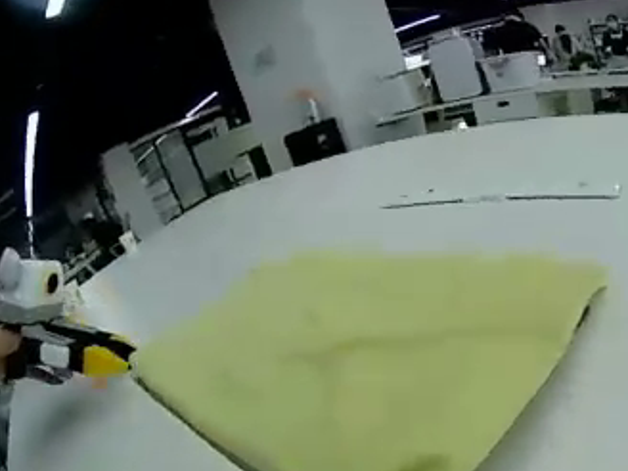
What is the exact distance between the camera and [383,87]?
254.3cm

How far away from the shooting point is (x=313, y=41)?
2.583m

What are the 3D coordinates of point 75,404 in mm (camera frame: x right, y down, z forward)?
(-275, 162, 364)

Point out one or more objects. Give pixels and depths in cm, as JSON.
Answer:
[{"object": "strip", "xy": [508, 196], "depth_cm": 39.6}, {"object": "white column", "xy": [316, 44], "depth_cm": 257.5}, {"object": "garment", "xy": [362, 358], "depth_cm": 21.5}]

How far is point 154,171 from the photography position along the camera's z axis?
6273mm

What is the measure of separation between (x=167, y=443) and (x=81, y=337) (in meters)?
0.192

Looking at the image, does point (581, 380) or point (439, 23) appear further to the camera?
point (439, 23)

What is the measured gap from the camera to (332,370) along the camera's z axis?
0.717ft

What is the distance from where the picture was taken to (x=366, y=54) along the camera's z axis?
281.6cm

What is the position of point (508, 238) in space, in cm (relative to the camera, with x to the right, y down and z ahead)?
(15.7, -0.2, 30.5)

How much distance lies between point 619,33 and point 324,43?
3843 mm

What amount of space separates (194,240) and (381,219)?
58.6cm

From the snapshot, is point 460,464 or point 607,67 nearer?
point 460,464

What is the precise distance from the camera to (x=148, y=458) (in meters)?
0.222

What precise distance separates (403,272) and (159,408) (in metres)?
0.217

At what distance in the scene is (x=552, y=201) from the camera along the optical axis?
0.345m

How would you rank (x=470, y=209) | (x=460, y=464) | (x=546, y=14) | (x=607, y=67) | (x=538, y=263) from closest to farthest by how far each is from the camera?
(x=460, y=464) → (x=538, y=263) → (x=470, y=209) → (x=607, y=67) → (x=546, y=14)

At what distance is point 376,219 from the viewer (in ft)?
1.596
